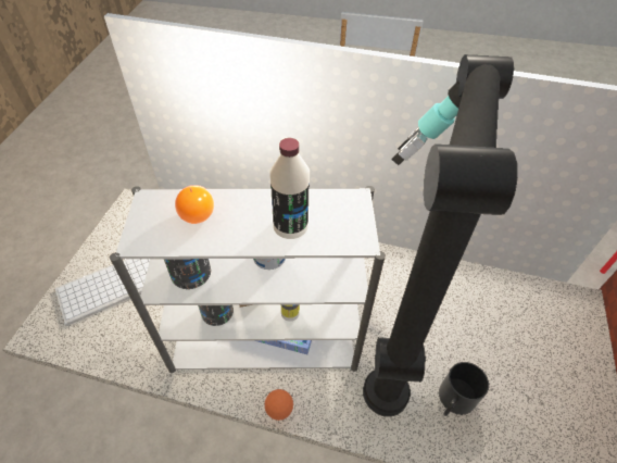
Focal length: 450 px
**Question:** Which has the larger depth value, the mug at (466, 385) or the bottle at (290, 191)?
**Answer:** That would be the mug.

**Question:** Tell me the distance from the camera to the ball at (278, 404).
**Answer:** Approximately 100 cm.

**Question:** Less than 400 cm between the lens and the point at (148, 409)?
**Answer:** yes

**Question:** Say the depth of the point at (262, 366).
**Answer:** Roughly 111 cm from the viewpoint.

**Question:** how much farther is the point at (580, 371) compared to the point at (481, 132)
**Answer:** Around 51 cm, I think.

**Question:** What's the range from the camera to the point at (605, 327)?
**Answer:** 121 cm from the camera.

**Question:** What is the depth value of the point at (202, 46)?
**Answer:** The camera is 125 cm from the point at (202, 46).

